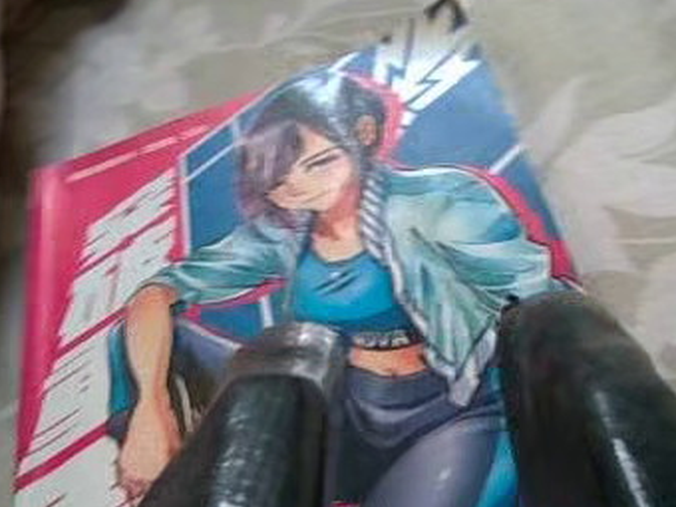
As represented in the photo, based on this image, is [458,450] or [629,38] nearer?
[458,450]

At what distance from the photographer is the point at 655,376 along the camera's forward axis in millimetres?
76

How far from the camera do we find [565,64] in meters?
0.221

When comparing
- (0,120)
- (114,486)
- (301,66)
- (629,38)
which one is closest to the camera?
(114,486)

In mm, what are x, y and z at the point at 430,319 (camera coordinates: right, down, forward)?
(21, 15, 181)

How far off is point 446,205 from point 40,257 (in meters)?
0.120

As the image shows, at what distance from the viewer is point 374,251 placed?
0.198 m

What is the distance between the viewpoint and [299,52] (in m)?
0.262

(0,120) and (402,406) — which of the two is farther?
(0,120)

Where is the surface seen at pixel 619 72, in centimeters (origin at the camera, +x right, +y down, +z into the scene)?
(7.6, -4.8, 21.3)

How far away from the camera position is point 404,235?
0.198 meters

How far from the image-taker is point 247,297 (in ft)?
0.665

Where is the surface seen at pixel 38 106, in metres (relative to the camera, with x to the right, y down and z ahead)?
(-0.105, -0.051, 0.292)

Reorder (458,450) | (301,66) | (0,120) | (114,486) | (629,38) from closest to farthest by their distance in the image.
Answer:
(458,450) → (114,486) → (629,38) → (301,66) → (0,120)

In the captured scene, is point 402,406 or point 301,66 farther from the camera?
point 301,66

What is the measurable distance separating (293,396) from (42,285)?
0.168 meters

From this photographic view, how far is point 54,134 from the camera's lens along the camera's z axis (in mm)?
280

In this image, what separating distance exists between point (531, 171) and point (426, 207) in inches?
1.09

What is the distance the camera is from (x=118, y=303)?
217mm

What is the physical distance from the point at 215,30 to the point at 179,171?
2.74 inches

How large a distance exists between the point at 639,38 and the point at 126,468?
175mm

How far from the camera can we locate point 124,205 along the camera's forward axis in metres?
0.239

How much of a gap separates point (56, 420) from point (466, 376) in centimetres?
10.5
